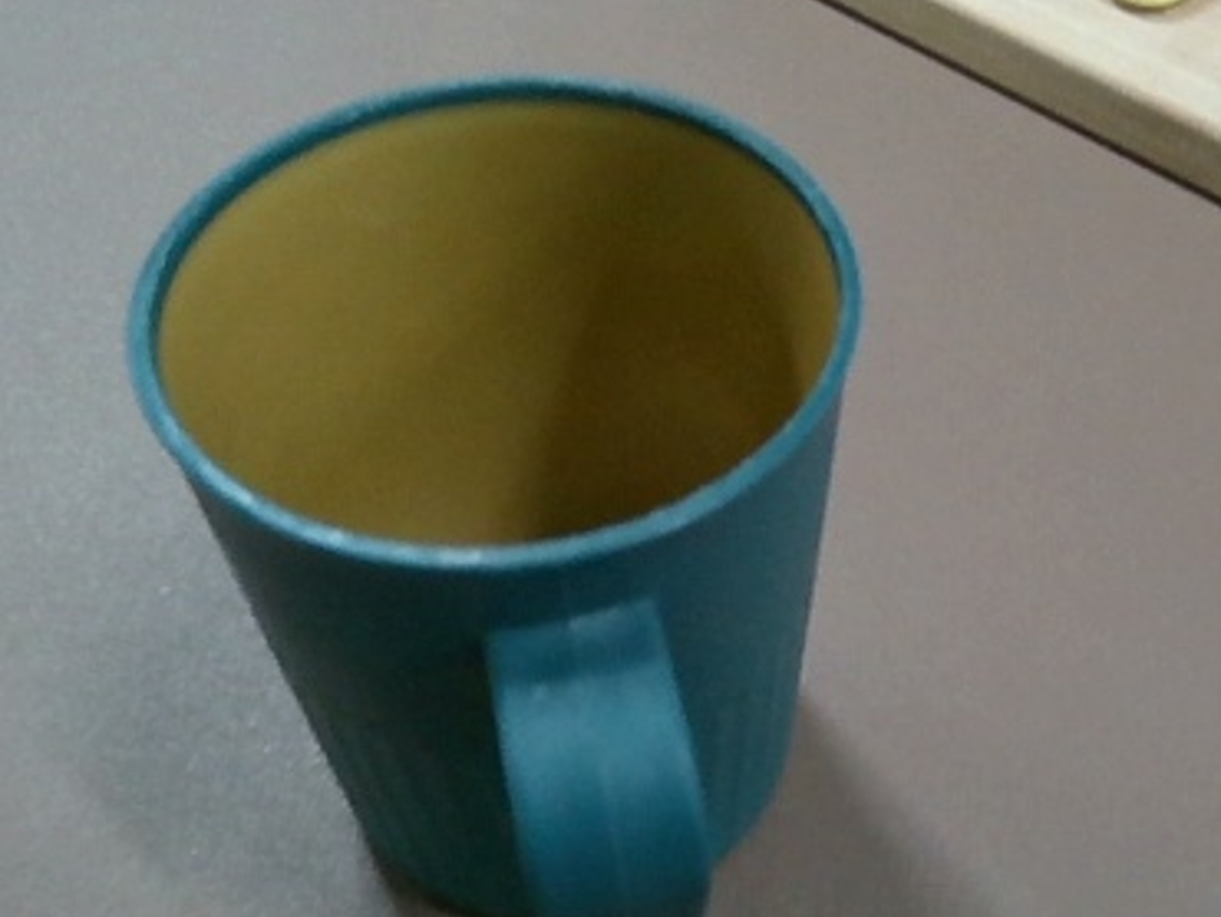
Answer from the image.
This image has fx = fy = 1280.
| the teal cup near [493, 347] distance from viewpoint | 20 cm |
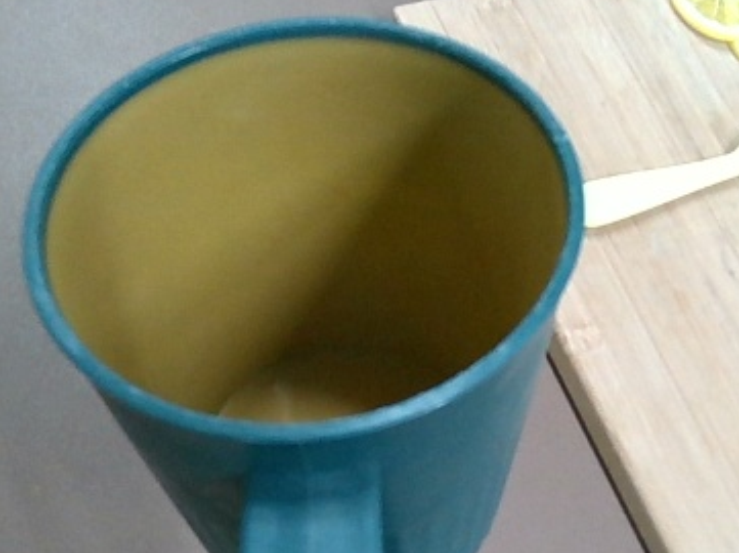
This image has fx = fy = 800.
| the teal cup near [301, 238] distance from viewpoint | 17 cm |
